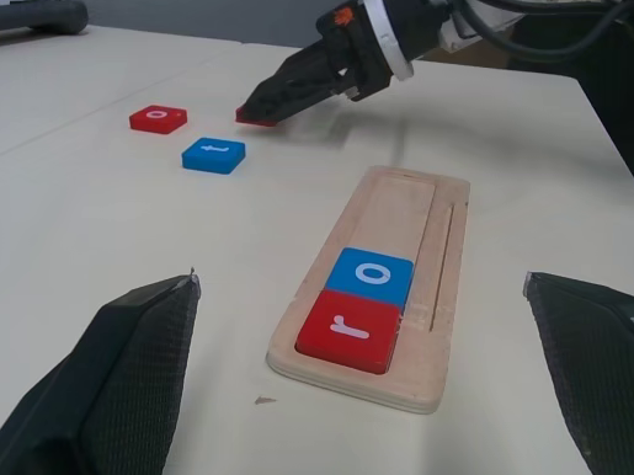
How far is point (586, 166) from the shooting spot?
34.6cm

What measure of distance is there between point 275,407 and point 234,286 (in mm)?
66

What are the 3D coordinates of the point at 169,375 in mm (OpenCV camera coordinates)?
(-26, 24, 85)

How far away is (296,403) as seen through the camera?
159 mm

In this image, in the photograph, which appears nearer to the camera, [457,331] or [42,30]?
[457,331]

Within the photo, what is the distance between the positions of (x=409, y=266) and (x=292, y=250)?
6.1 cm

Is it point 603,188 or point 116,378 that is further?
point 603,188

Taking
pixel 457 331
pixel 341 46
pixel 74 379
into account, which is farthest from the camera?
pixel 341 46

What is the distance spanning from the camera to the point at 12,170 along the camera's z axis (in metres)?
0.29

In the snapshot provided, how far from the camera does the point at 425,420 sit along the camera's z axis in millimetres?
154

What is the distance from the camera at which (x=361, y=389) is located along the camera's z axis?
0.511 ft

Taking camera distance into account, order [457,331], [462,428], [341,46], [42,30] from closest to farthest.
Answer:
1. [462,428]
2. [457,331]
3. [341,46]
4. [42,30]

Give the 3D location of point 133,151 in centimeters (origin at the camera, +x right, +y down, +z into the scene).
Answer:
(-12.1, -5.6, 32.6)

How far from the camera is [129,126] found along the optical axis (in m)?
0.36

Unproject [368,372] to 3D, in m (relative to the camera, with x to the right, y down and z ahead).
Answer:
(0.017, 0.044, 0.158)

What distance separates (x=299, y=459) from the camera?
14.2cm

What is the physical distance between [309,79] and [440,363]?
22.1cm

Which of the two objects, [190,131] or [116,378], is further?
[190,131]

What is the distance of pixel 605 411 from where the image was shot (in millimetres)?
73

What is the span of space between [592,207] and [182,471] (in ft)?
0.90

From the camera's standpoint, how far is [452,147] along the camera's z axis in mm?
359

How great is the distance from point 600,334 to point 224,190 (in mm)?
235

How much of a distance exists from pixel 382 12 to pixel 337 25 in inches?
1.15
